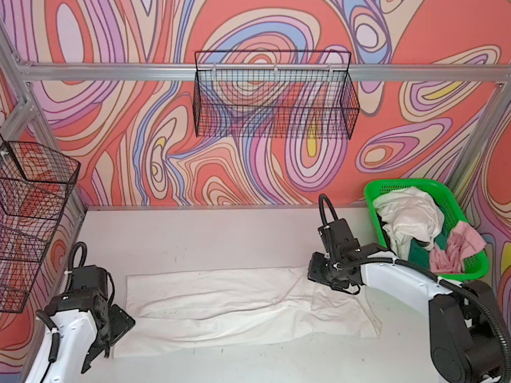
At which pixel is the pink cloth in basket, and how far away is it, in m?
(463, 241), 1.038 m
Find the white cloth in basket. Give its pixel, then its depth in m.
(405, 214), 1.064 m
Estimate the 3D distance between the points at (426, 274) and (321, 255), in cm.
31.3
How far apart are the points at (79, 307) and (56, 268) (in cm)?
63.1
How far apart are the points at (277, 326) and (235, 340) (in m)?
0.114
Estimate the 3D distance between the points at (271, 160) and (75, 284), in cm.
69.7
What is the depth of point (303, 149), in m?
1.137
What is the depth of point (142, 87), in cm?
97.9
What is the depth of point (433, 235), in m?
1.035
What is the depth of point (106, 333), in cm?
71.5
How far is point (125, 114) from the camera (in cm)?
103.3
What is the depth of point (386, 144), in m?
1.115
